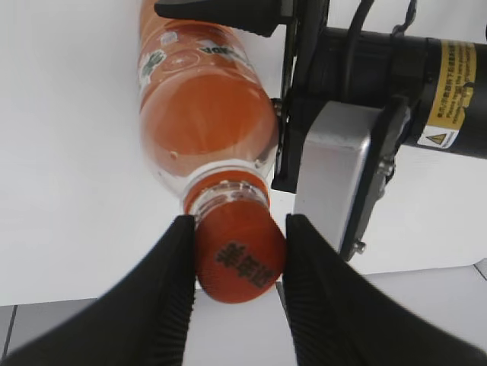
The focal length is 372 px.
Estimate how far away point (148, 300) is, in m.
0.075
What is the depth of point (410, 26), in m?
0.358
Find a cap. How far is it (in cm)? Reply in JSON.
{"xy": [237, 260], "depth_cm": 10.8}
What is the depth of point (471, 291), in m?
0.615
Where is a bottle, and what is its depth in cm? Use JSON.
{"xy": [202, 114], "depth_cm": 14.1}
